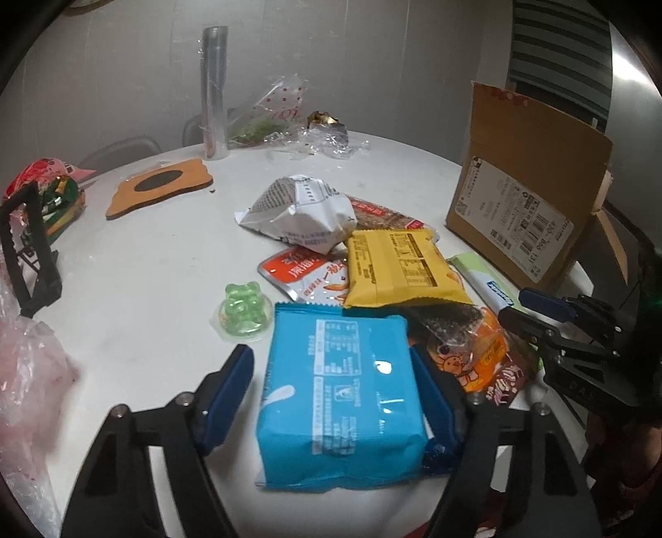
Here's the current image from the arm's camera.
[request] Depth of pixel (x=225, y=460) from the viewer?
A. 0.05 meters
B. 0.03 meters
C. 0.09 meters
[reply] C
[request] Find the depth of pixel (x=309, y=144).
A. 0.32 meters
B. 0.22 meters
C. 0.15 meters
D. 0.47 meters
[reply] D
[request] In terms of distance to the camera, which is greater: pixel (x=197, y=175) or pixel (x=269, y=393)?
A. pixel (x=197, y=175)
B. pixel (x=269, y=393)
[reply] A
[request] Estimate how far from the lens pixel (x=541, y=210) is.
A. 0.23 meters
B. 0.16 meters
[reply] B
[request] i need the depth for pixel (x=465, y=142)
A. 1.58 meters
B. 2.76 meters
[reply] A
[request] how far away is pixel (x=267, y=134) from the camera in this shot
A. 1.05 meters
B. 0.22 meters
C. 0.48 meters
D. 0.10 meters
[reply] C
[request] How far do you reckon pixel (x=309, y=144) is from pixel (x=225, y=460)?
A. 0.37 meters
B. 0.53 meters
C. 0.18 meters
D. 0.26 meters
[reply] B
